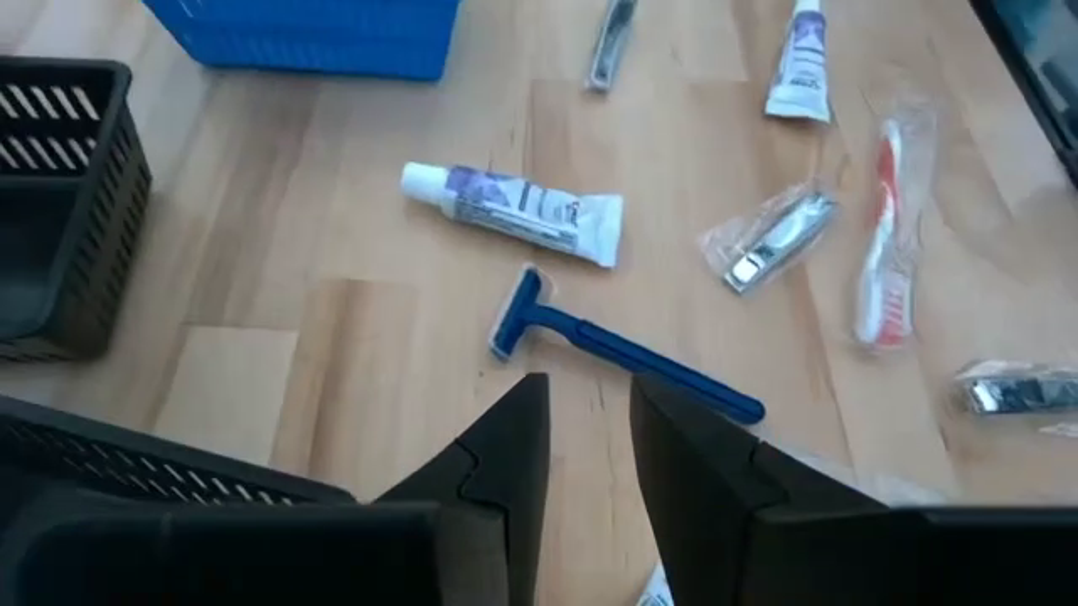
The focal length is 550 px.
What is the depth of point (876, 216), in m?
0.290
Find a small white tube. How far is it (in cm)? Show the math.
Pixel: (563, 221)
Endpoints: (403, 192), (620, 233)
Size in the image = √((620 − 403)² + (233 − 192)²) = 221 px
Actual size ≈ 10.0 cm
Distance from the camera = focal length × actual size / size in the image = 550 × 10.0 / 221 = 24.9 cm
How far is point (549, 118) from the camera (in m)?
0.294
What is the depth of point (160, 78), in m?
0.270
